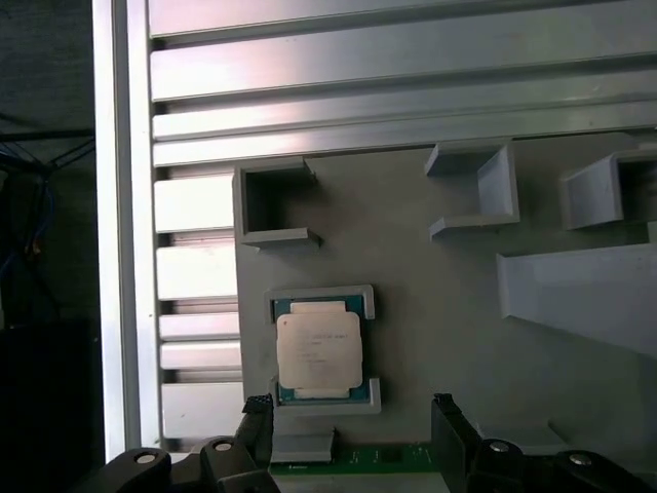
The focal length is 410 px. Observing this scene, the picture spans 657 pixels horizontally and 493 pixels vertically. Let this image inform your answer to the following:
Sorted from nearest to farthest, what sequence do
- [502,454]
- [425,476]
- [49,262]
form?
1. [502,454]
2. [425,476]
3. [49,262]

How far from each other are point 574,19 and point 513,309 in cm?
16.4

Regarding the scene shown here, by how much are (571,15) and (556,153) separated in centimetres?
7.9

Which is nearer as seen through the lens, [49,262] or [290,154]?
[290,154]

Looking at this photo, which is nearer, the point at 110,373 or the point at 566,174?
the point at 566,174

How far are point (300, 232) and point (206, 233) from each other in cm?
8.0

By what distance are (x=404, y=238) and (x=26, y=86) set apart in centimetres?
144.6

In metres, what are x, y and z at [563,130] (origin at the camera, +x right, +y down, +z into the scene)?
(0.129, -0.065, 0.220)

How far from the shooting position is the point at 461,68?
22.7 cm

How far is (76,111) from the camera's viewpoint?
3.880ft

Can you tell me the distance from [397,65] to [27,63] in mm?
1430

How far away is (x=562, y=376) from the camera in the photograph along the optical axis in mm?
209

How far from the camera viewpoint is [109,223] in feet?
0.80

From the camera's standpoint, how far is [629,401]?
0.675 ft

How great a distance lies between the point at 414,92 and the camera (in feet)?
0.75

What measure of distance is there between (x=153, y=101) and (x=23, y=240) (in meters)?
1.10

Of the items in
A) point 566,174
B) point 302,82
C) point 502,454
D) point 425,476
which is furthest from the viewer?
point 302,82

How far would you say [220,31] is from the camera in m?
0.24

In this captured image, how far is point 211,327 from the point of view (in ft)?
0.77

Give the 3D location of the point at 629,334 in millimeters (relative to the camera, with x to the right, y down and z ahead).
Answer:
(75, 21, 99)

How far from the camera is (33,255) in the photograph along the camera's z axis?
1.14 m

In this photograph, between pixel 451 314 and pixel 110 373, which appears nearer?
pixel 451 314

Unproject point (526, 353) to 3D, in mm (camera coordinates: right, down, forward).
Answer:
(104, 54, 211)
